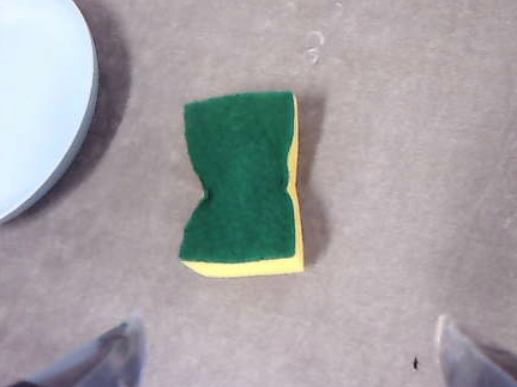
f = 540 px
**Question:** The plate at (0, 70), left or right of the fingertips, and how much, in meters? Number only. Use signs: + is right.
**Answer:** -0.216

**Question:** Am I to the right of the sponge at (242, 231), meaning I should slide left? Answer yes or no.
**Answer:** yes

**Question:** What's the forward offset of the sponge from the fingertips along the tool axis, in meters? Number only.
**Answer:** 0.166

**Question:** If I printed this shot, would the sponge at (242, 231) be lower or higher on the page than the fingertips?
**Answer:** higher

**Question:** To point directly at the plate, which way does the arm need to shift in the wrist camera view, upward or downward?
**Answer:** up

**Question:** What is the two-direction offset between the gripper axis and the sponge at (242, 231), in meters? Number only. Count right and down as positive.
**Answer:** [-0.028, 0.035]

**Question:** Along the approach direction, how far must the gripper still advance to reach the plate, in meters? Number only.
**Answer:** 0.312

